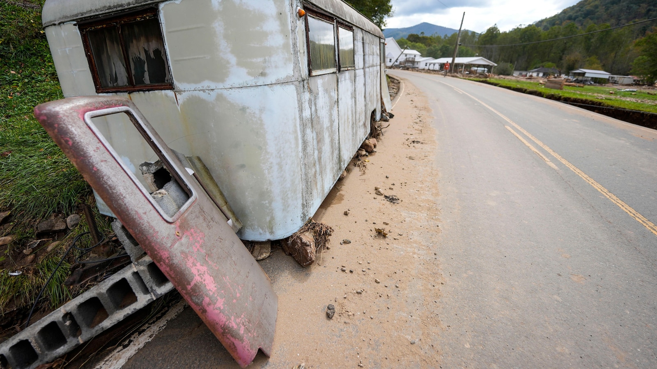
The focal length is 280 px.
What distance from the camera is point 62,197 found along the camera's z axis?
416cm

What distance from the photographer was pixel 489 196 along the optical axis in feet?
15.9

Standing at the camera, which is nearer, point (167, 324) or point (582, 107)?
point (167, 324)

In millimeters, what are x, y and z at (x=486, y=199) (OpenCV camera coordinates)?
(2691, 262, 4730)

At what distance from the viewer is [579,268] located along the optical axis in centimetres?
326

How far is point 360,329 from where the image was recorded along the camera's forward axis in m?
2.57

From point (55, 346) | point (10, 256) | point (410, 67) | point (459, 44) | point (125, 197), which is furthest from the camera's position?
point (410, 67)

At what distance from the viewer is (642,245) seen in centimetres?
360

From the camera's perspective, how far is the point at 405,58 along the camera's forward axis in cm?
6581

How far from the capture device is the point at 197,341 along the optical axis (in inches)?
96.6

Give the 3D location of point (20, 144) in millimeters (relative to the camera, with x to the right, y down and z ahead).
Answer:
(-5685, -732, 5141)

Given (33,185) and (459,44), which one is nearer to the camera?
(33,185)

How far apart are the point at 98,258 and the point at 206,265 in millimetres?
2317

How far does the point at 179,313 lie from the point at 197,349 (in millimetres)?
530

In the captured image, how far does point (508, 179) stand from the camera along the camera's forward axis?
543 centimetres

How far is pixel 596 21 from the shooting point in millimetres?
75500

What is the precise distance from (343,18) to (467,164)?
13.1ft

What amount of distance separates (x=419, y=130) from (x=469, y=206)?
499cm

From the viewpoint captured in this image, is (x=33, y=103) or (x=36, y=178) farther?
(x=33, y=103)

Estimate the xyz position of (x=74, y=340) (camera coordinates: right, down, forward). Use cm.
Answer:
(-197, 121, 216)

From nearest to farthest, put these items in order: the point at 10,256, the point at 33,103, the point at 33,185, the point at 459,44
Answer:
the point at 10,256
the point at 33,185
the point at 33,103
the point at 459,44

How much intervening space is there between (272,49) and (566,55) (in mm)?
79513

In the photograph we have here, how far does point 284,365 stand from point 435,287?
5.67 feet
